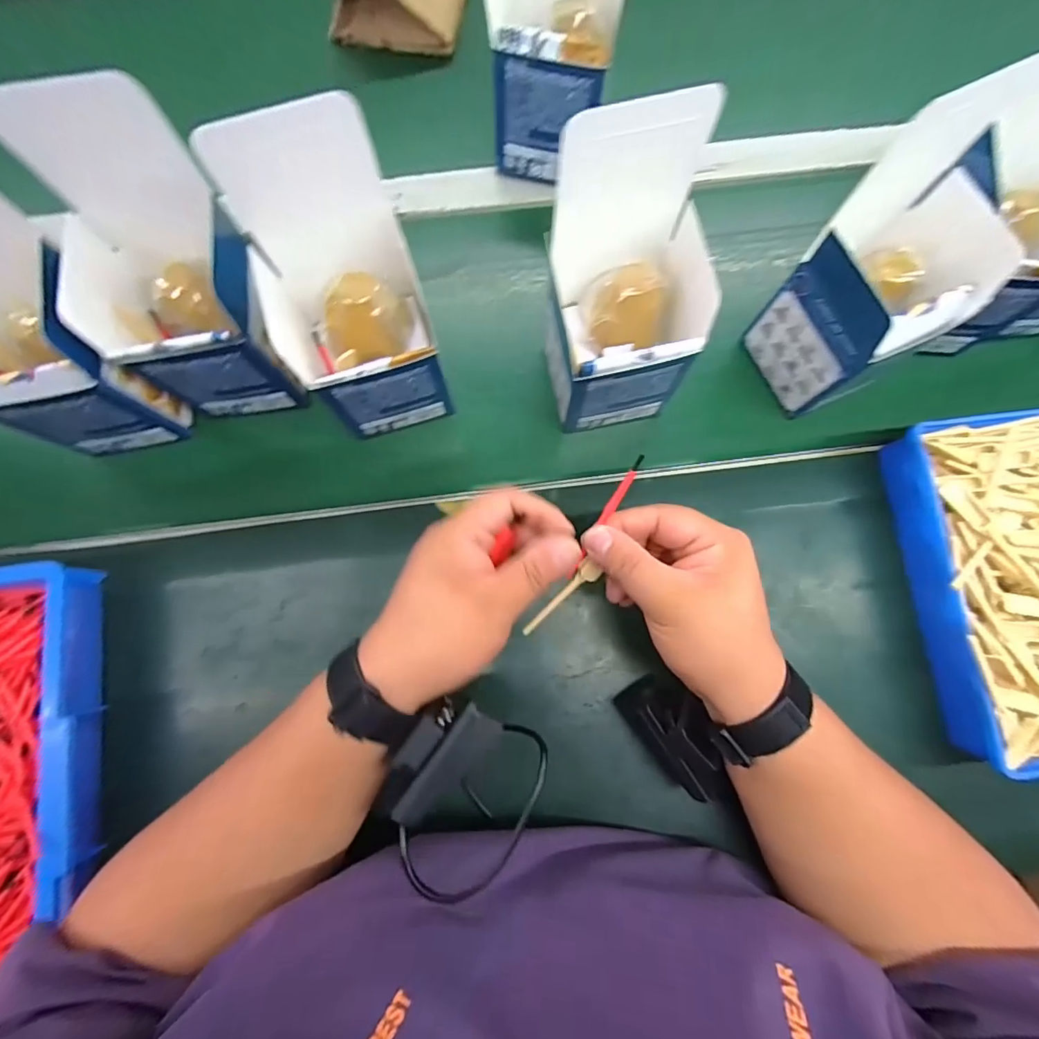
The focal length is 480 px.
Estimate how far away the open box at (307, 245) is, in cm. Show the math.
Endpoints: (267, 108), (379, 436)
Real size ≈ 22.1 cm
Size in pixels = √((379 - 267)² + (436 - 108)²) = 347 px
Distance = focal length · real size / size in pixels = 480 · 22.1 / 347 = 30.6 cm
